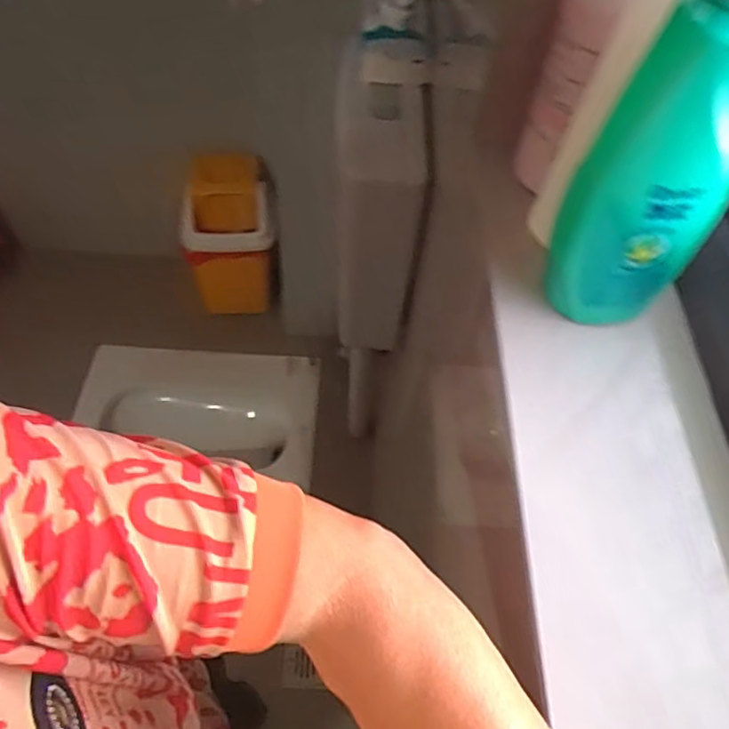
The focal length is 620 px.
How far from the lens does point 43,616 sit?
21.3 cm

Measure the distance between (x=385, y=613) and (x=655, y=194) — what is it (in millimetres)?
242

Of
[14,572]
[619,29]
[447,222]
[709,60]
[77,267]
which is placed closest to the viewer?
[14,572]

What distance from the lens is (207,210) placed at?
1445 millimetres

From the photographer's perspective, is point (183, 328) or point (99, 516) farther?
point (183, 328)

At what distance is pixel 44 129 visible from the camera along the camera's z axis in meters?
1.467

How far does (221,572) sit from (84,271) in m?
1.703

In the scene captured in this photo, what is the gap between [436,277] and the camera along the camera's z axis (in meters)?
0.874

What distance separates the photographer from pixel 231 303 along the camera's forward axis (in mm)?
1689

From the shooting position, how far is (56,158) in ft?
4.971

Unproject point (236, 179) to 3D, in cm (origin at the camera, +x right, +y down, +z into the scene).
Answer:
(-29.4, -42.7, 143.3)

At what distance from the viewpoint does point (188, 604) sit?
0.735ft

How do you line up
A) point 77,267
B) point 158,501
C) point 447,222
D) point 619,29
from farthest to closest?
point 77,267 → point 447,222 → point 619,29 → point 158,501

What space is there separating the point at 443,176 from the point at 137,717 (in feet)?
2.052

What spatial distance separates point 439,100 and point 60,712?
32.29 inches

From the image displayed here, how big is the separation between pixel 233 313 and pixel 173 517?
1542mm

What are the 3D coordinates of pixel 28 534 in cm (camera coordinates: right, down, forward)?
(-10.7, 5.4, 19.9)

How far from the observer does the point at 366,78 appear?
2.719ft

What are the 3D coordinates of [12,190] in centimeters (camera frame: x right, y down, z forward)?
(-91.1, -44.9, 160.9)

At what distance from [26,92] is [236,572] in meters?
1.550

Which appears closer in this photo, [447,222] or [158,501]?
[158,501]

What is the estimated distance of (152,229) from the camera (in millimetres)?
1583

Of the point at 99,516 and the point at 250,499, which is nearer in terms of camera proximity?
the point at 99,516
